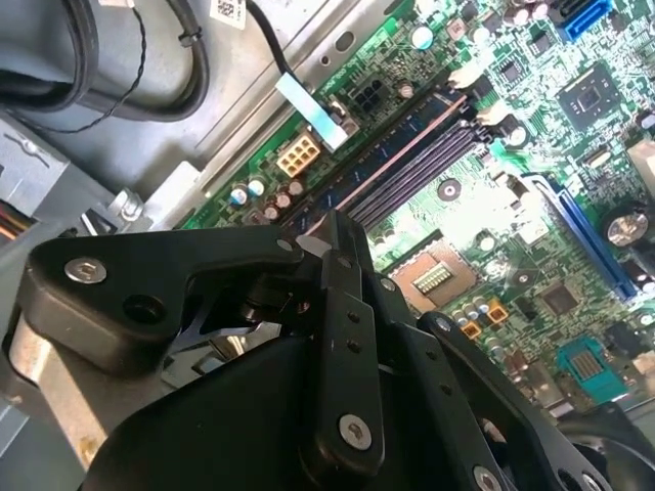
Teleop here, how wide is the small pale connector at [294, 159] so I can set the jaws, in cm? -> Around 1.2 centimetres, I'd say.
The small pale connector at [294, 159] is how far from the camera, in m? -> Looks like 0.182 metres.
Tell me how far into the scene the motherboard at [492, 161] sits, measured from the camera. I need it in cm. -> Estimated at 19.6 centimetres.
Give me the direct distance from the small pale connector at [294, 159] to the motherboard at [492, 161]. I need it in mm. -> That's roughly 96 millimetres.
